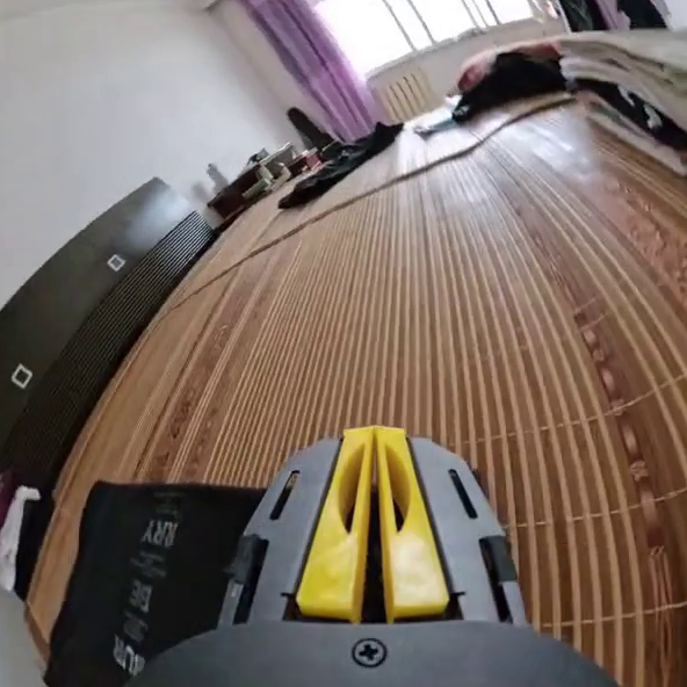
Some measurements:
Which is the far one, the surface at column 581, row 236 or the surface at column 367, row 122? the surface at column 367, row 122
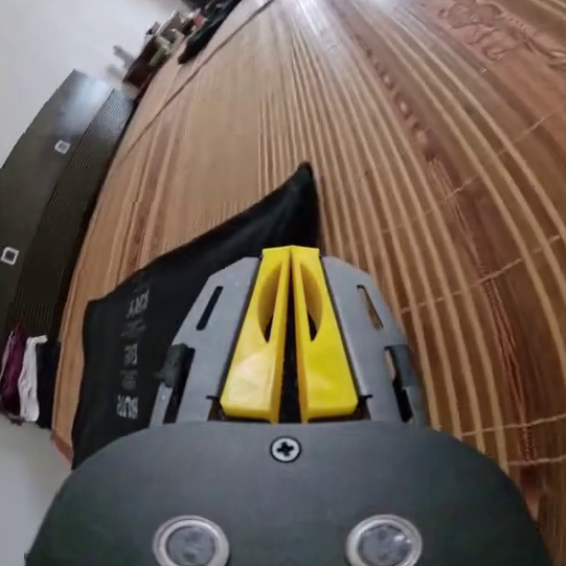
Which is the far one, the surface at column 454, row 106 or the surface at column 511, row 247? the surface at column 454, row 106
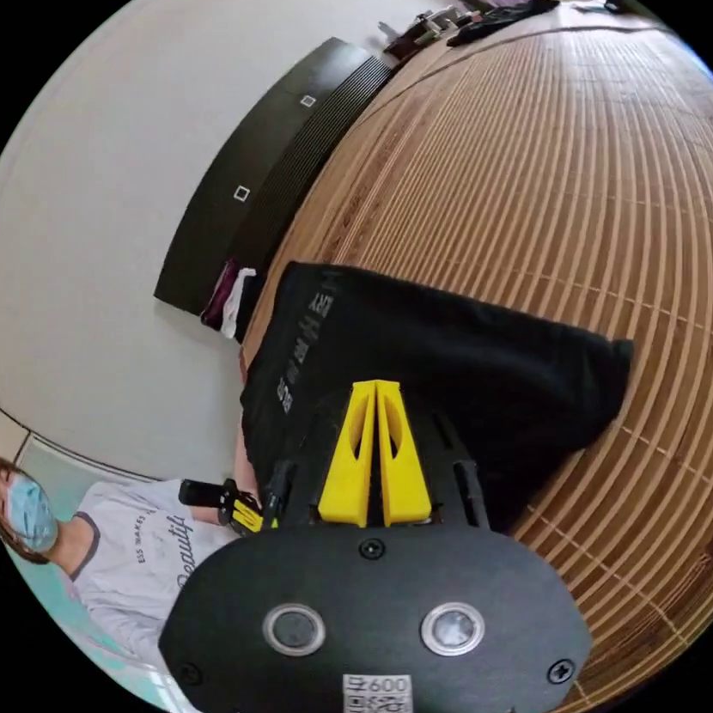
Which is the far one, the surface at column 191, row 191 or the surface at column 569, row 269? the surface at column 191, row 191
